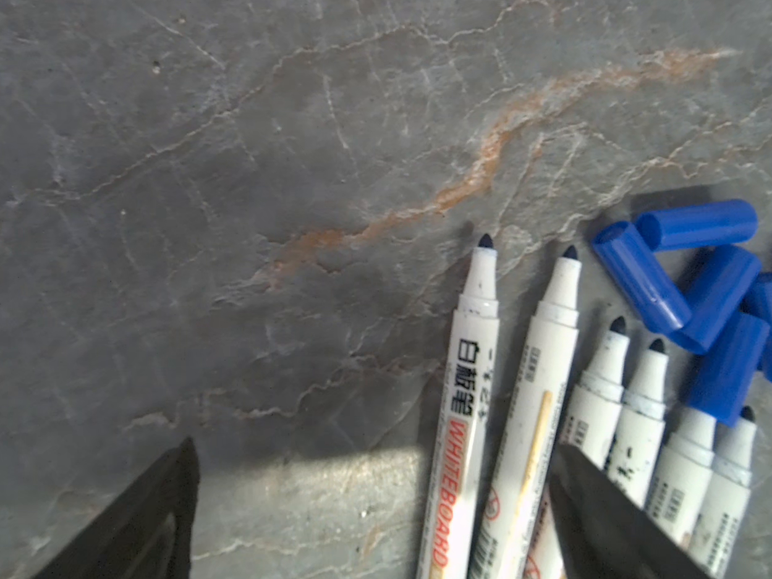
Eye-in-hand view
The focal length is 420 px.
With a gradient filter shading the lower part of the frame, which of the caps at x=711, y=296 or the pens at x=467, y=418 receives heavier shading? the pens
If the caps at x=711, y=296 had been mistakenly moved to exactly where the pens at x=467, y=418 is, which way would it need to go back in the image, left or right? right
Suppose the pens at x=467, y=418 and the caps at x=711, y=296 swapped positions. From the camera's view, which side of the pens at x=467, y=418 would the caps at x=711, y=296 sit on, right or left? left
